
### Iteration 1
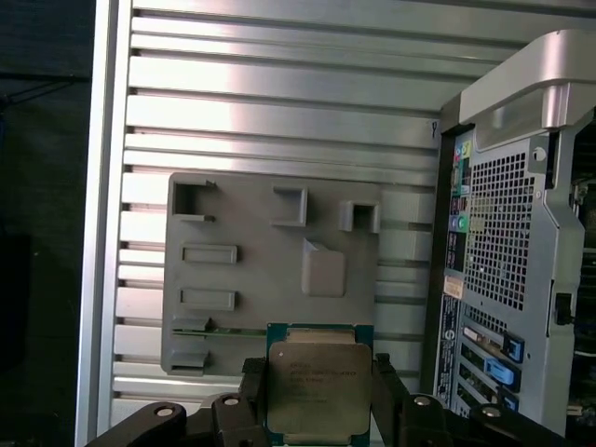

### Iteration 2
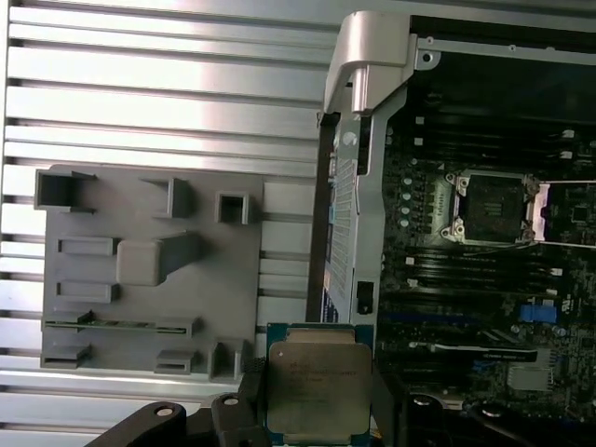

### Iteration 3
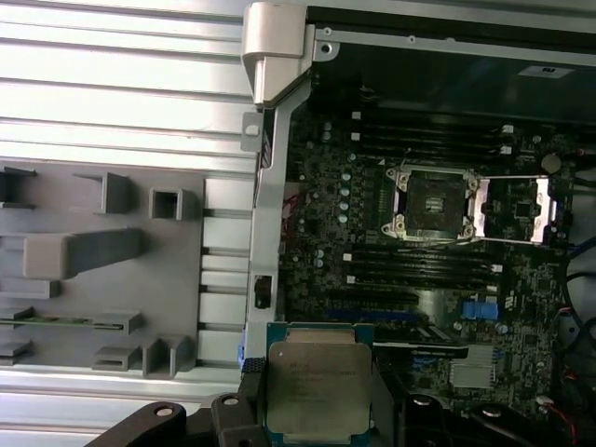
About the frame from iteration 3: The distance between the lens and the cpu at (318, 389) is 15cm.
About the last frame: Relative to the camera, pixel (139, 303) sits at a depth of 38cm.
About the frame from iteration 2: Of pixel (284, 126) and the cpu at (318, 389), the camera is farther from pixel (284, 126).
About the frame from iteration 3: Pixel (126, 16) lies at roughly 38cm from the camera.
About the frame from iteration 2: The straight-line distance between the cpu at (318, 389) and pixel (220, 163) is 28cm.
